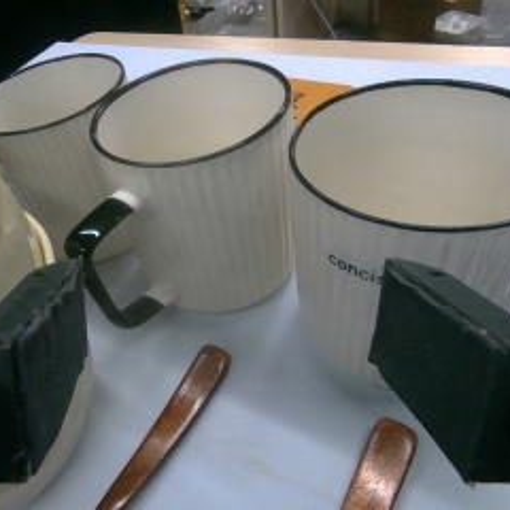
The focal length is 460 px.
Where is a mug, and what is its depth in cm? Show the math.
Pixel: (194, 126)
Edge pixels: (178, 64), (178, 307)
Size in the image = 307 − 64 = 243 px
Real size ≈ 12.0 cm
Distance from the camera = focal length × real size / size in the image = 460 × 12.0 / 243 = 22.7 cm
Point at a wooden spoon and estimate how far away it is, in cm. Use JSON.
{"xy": [209, 366], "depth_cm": 20.9}
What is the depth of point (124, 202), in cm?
17.9
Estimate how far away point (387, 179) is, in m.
0.206
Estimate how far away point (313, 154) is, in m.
0.181
